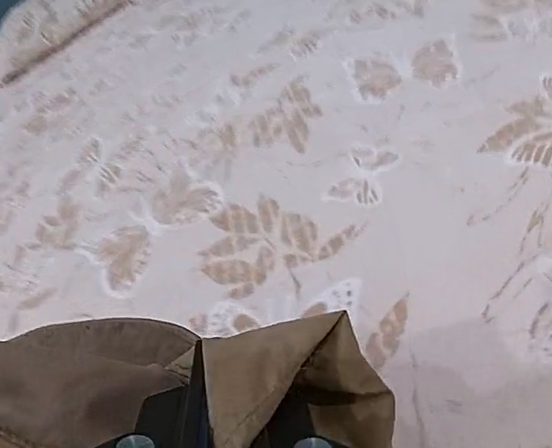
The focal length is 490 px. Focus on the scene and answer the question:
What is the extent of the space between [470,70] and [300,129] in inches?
6.75

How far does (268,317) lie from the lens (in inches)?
12.38

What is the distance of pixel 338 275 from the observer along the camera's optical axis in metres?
0.32

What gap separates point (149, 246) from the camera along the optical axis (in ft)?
1.38

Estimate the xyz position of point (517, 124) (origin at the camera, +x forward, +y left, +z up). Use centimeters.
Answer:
(34.1, -18.9, 7.6)

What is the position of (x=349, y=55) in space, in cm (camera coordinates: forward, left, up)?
(51.4, -8.4, 18.6)

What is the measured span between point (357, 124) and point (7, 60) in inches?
47.31

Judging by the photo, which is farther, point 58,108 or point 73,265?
point 58,108

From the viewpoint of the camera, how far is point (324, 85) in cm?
48.8

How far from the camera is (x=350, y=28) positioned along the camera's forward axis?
1.835ft

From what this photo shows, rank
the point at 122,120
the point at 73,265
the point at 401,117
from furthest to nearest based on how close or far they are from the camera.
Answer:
1. the point at 122,120
2. the point at 73,265
3. the point at 401,117

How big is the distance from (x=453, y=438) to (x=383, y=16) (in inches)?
19.63

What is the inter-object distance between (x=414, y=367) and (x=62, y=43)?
50.93 inches

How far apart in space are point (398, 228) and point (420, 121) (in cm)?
11.8

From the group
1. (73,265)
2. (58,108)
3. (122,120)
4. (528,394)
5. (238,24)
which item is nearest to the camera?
(528,394)

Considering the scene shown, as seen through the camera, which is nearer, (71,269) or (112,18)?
(71,269)

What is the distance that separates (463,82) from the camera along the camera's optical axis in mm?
404

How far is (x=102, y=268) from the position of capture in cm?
42.8

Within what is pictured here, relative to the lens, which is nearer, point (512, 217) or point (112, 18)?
point (512, 217)

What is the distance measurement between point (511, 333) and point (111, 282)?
32.1cm

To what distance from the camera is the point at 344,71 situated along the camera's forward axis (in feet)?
1.62

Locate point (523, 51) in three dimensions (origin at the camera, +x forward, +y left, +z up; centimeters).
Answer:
(40.1, -23.9, 16.2)

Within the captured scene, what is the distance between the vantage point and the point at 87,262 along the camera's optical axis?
44.4 cm
